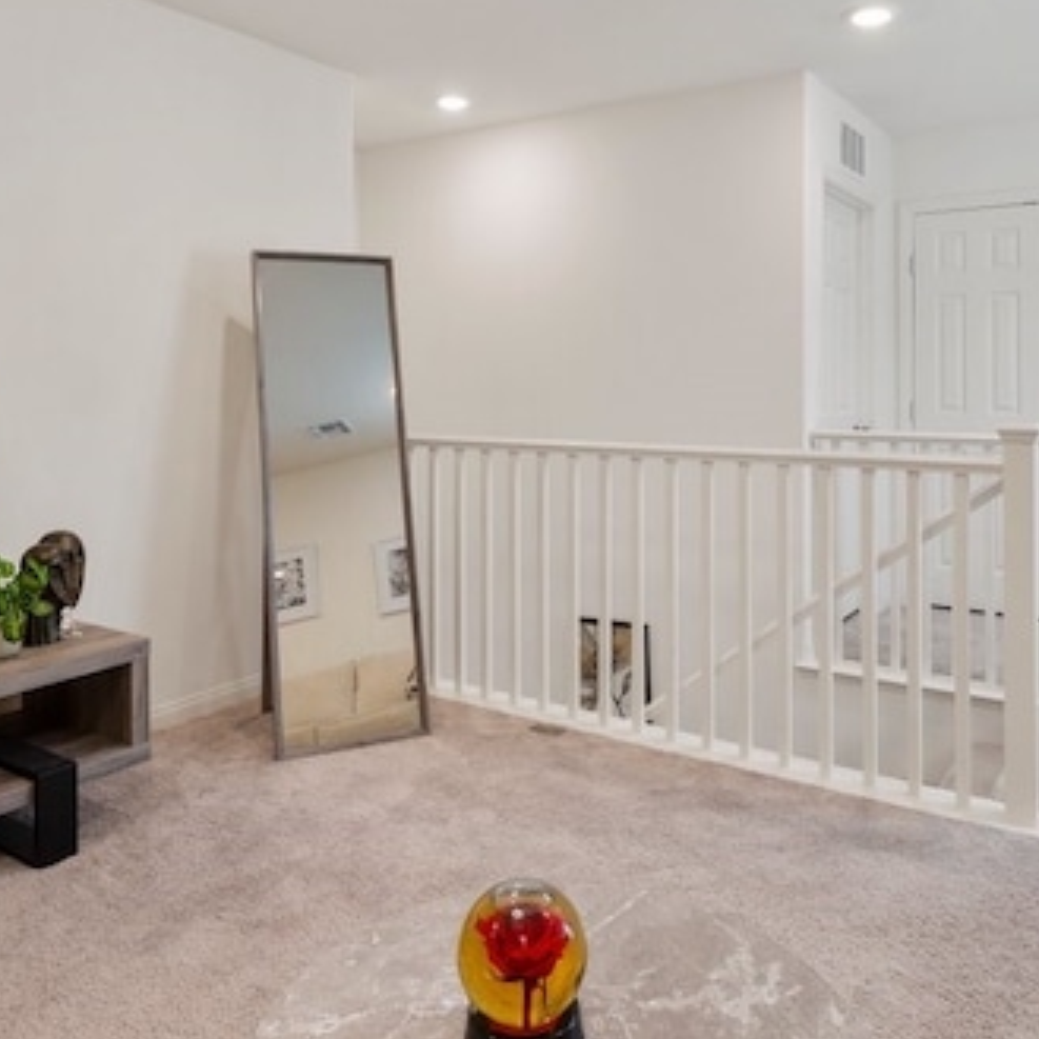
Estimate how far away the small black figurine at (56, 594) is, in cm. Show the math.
Opposite edges: (53, 530), (55, 641)
Physical size ≈ 27.2 cm
Size in pixels = √((55 - 53)² + (641 - 530)²) = 111 px
Focal length ≈ 1100 px
Distance from the camera = focal length · physical size / size in pixels = 1100 · 27.2 / 111 = 269.5 cm
